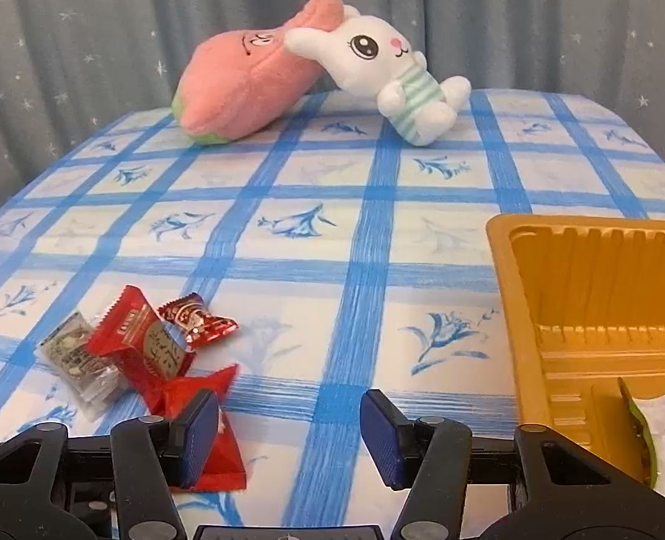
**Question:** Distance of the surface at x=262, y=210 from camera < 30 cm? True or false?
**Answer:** False

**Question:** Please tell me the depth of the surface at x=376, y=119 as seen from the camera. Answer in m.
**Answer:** I'd say 0.569 m.

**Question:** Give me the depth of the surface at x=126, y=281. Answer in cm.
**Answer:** Maybe 35.0 cm.

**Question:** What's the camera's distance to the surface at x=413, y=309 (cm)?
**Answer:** It's about 29.5 cm away.

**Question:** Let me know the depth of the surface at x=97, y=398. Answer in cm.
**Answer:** Close to 24.1 cm.

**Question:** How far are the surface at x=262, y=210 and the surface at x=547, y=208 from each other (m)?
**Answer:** Looks like 0.250 m.

